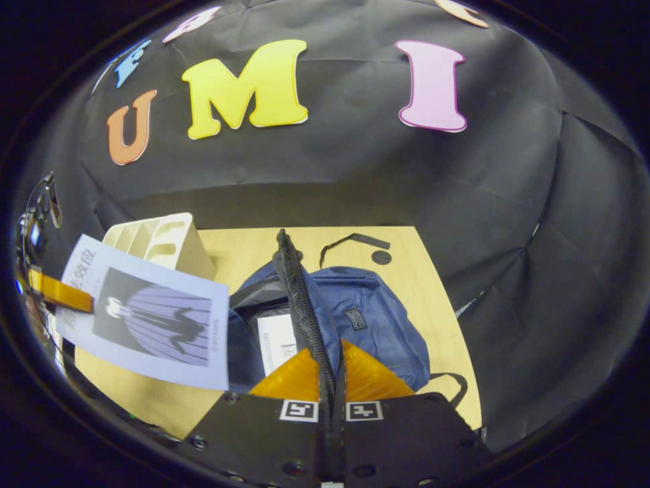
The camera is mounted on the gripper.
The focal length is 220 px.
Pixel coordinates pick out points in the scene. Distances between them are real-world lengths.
The estimated distance from the spot at pixel (226,240) to the spot at pixel (433,171) is 69 cm.
The spot at pixel (325,105) is at a depth of 45 cm.
The camera's distance to the spot at pixel (226,240) is greater than its distance to the spot at pixel (496,192) by 19 cm.
The depth of the spot at pixel (511,194) exceeds that of the spot at pixel (374,307) by 7 cm.
